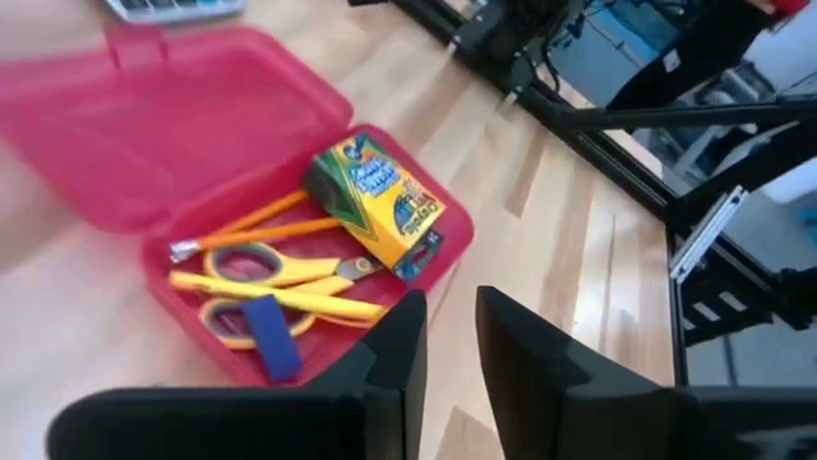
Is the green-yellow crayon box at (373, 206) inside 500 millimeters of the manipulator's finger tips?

Yep.

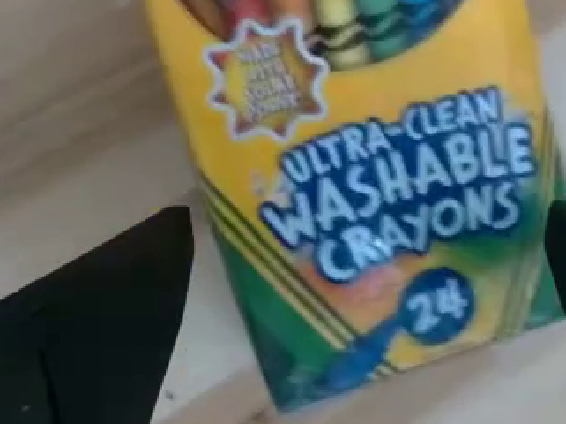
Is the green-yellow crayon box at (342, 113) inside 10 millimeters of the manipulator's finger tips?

Nope.

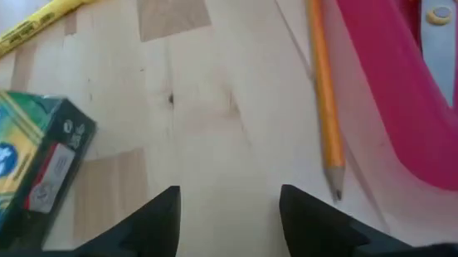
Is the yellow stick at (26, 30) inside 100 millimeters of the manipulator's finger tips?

Nope.

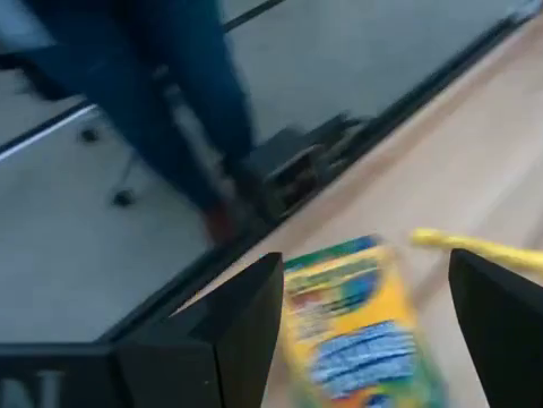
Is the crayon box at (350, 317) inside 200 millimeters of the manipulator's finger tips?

Yep.

